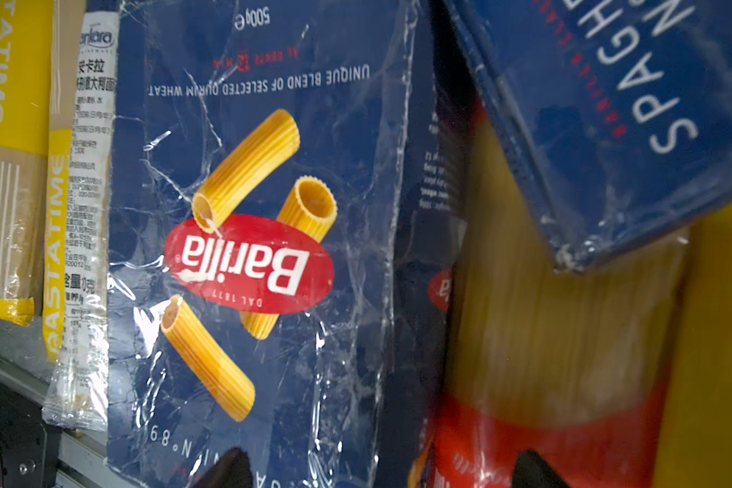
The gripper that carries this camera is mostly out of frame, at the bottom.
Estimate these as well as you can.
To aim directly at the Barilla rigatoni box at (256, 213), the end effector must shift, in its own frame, up.
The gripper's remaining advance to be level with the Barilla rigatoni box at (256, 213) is 6.6cm.
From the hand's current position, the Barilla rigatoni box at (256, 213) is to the left.
